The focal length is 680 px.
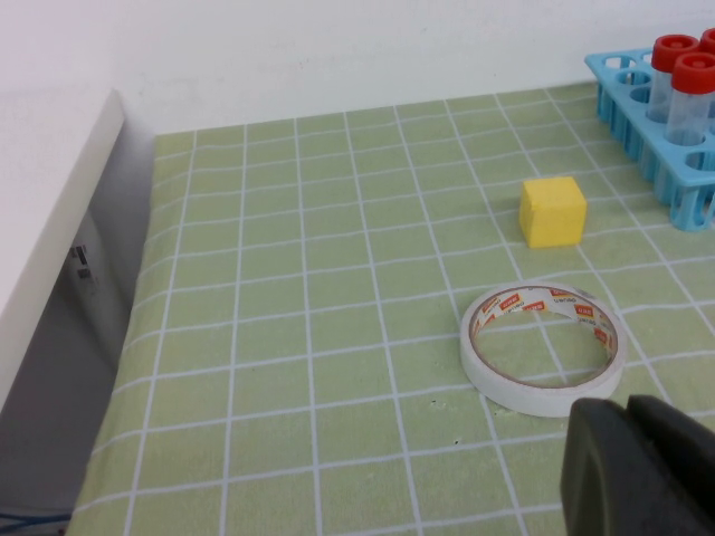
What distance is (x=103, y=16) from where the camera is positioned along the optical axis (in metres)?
0.637

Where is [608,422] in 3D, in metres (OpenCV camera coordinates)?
(0.037, 0.022, 0.101)

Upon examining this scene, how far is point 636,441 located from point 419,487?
28.5 centimetres

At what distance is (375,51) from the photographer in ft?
2.233

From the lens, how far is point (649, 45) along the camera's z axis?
70.0 cm

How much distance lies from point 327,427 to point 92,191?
0.326 m

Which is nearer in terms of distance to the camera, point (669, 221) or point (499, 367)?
point (499, 367)

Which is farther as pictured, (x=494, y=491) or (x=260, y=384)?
(x=260, y=384)

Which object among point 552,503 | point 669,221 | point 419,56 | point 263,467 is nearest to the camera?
point 552,503

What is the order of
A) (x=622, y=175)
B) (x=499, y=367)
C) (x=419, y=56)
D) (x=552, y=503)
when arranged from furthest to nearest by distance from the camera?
(x=419, y=56) → (x=622, y=175) → (x=499, y=367) → (x=552, y=503)

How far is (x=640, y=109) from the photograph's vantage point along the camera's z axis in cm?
55.3

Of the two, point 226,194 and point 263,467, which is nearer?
point 263,467

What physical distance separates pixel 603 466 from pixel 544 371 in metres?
0.340

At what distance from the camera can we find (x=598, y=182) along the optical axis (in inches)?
22.65

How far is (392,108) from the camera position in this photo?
716 mm

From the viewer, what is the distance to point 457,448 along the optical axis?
0.381 meters

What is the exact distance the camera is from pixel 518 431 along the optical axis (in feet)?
1.269

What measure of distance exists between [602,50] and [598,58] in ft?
0.235

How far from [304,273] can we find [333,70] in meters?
0.270

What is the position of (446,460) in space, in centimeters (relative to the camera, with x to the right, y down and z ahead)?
(4.8, 10.2, 37.6)

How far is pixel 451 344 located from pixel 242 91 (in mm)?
387

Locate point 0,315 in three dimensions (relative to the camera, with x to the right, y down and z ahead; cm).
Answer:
(-22.0, 2.4, 41.9)

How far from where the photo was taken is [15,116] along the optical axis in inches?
25.33
